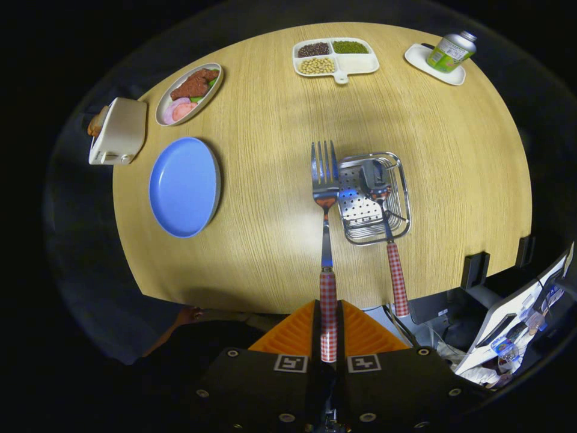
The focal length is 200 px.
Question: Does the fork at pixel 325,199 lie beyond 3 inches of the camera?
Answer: Yes

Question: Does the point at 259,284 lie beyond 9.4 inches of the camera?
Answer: Yes

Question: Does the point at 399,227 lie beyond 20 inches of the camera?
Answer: No

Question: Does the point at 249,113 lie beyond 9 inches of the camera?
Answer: Yes

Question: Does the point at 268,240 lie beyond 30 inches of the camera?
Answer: No

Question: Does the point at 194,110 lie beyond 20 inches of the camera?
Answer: No

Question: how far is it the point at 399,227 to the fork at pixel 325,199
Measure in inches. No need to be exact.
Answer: 7

